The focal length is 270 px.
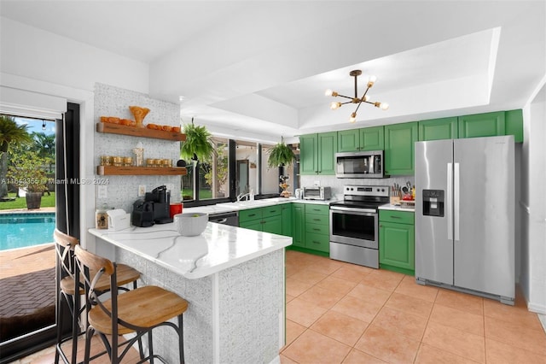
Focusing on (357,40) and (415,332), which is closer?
(357,40)

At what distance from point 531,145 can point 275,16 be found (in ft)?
9.33

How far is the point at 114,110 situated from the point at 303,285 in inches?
108

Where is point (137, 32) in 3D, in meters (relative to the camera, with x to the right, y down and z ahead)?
(-1.03, -1.14, 2.08)

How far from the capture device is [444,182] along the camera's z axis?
10.5ft

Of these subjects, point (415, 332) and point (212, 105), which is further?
point (212, 105)

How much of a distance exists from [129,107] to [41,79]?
2.09 ft

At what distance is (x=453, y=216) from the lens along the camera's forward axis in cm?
314

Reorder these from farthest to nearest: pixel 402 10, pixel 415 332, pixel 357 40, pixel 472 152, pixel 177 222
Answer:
1. pixel 472 152
2. pixel 415 332
3. pixel 177 222
4. pixel 357 40
5. pixel 402 10

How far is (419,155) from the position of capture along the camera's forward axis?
11.1 feet

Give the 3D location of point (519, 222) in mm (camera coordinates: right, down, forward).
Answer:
(3004, 495, 3328)

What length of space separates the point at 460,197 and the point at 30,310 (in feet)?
13.9

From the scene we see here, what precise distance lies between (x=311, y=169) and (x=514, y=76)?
3.11m

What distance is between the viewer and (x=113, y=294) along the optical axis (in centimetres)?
125

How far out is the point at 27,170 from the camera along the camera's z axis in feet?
6.91

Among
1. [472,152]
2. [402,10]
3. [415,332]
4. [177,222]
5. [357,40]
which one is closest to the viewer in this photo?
[402,10]

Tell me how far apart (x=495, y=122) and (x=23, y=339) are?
5.05m

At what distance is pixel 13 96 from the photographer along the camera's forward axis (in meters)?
1.91

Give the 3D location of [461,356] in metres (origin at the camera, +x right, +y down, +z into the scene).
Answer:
(1.40, 1.30, 2.03)

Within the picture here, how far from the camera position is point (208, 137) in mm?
3566

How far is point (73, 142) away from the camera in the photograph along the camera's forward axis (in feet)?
7.54

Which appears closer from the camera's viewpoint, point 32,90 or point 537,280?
point 32,90

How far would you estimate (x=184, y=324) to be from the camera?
1670 mm
